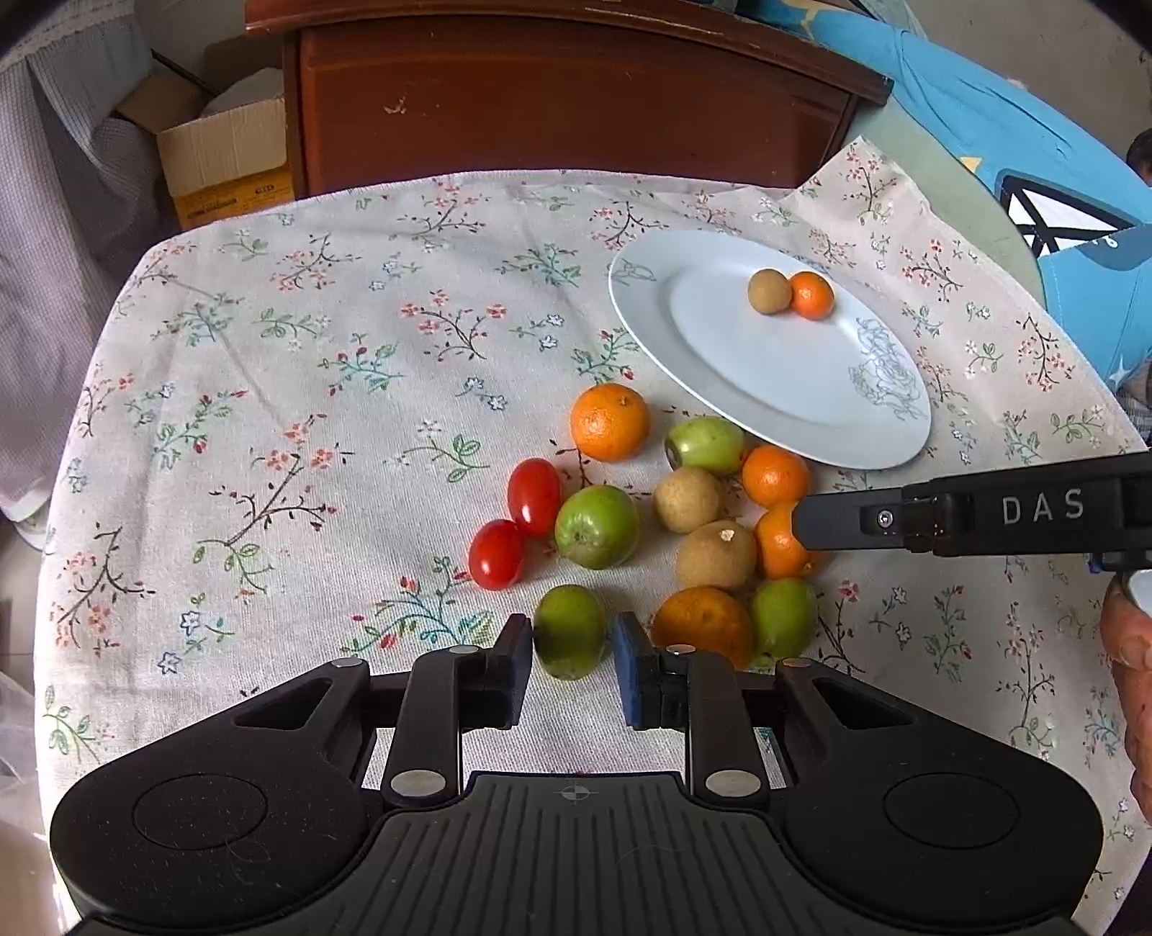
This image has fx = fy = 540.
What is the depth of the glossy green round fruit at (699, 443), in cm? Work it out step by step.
True span ≈ 3.4 cm
Edge pixels: (665, 438), (744, 451)
Span in pixels = sqrt((744 - 665)^2 + (451 - 438)^2) = 80 px
Depth = focal length * true span / span in pixels = 540 * 3.4 / 80 = 22.9 cm
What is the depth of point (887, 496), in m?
0.133
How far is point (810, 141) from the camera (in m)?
0.367
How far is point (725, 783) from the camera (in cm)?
6.1
